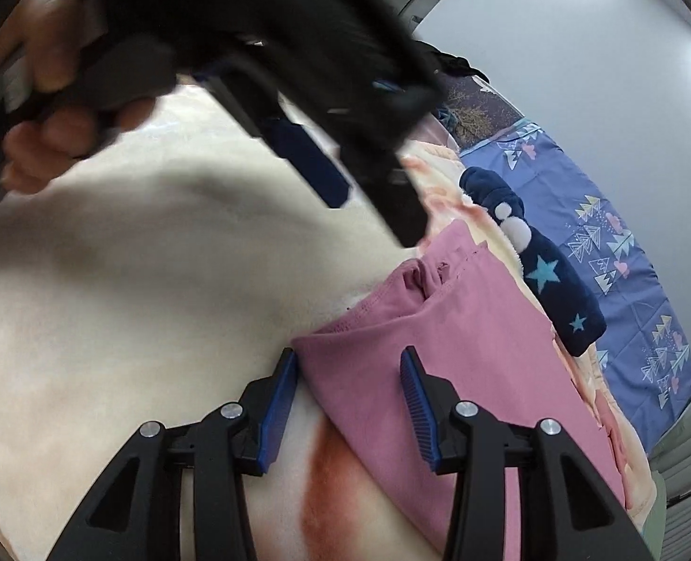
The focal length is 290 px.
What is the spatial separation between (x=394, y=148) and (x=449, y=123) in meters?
1.17

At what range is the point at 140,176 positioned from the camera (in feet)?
0.38

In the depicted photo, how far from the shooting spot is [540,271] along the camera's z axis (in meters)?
0.36

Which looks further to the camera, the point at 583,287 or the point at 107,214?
the point at 583,287

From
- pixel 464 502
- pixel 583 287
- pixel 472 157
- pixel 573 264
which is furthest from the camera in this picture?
pixel 472 157

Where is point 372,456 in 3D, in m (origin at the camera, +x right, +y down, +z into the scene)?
(0.010, 0.067, 0.096)

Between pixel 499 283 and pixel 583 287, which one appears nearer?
pixel 499 283

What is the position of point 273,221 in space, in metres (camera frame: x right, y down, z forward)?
(-0.038, -0.031, 0.147)

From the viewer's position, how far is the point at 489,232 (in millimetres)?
341

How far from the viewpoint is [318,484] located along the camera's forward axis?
0.274 ft

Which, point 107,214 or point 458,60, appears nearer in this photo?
point 107,214

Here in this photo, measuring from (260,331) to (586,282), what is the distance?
3.642ft

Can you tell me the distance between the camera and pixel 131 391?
0.07 meters

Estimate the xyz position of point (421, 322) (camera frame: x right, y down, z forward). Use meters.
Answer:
(0.040, 0.022, 0.150)

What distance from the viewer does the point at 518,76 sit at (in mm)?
966

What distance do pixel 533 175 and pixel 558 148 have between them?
200 mm

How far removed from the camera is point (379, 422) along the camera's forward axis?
0.10m

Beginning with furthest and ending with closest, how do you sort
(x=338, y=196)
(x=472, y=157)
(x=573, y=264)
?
(x=472, y=157)
(x=573, y=264)
(x=338, y=196)

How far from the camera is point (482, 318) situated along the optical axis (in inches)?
7.58

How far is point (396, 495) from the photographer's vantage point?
88mm

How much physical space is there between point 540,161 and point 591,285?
0.52 meters

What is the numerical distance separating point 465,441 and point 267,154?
194 mm

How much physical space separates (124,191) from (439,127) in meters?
0.81
